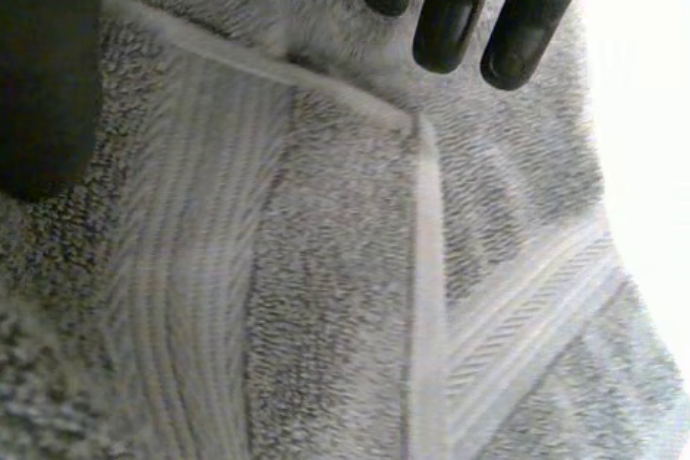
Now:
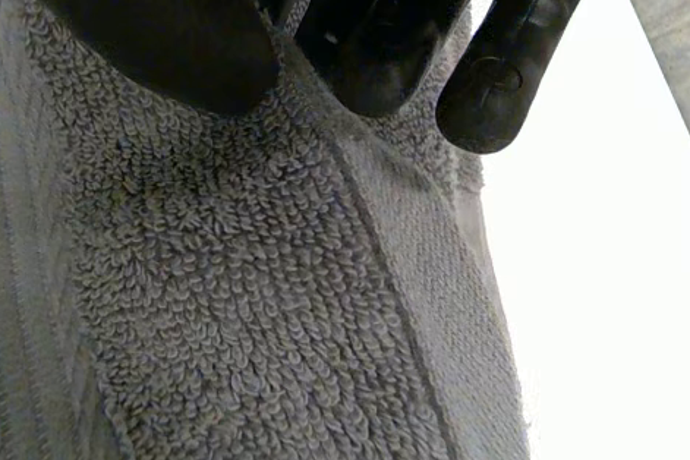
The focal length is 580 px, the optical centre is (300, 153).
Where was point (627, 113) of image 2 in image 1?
[659, 52]
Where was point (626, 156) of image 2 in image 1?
[656, 93]
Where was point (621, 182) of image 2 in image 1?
[650, 118]
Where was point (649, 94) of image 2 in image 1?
[686, 36]
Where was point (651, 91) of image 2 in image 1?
[687, 33]
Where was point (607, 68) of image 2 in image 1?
[637, 7]
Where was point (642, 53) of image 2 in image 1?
out of view
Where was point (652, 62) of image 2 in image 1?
out of view
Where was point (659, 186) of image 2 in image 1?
out of view
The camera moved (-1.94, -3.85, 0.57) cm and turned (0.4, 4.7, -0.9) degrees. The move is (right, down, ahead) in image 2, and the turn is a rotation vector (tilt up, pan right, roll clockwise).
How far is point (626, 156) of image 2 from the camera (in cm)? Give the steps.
Match in image 1: (656, 93)
Lens distortion: small
Corrected for the turn = (656, 93) rotated by (-0.4, -4.7, 0.9) degrees = (594, 105)
Disparity in y = 105 - 156 = -51 px
Pixels from centre = 105 - 153 = -48 px
Depth = (focal length * move down - pixels from centre * move ahead) / disparity = (580 * (-3.85) - (-48) * 0.57) / (-51) = (-2233 - (-27.36)) / (-51) = -2205.64 / (-51) = 43.2 cm
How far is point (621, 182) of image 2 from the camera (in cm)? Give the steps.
Match in image 1: (650, 118)
Lens distortion: small
Corrected for the turn = (650, 118) rotated by (-0.4, -4.7, 0.9) degrees = (588, 128)
Disparity in y = 128 - 182 = -54 px
Pixels from centre = 128 - 153 = -25 px
Depth = (focal length * move down - pixels from centre * move ahead) / disparity = (580 * (-3.85) - (-25) * 0.57) / (-54) = (-2233 - (-14.25)) / (-54) = -2218.75 / (-54) = 41.1 cm
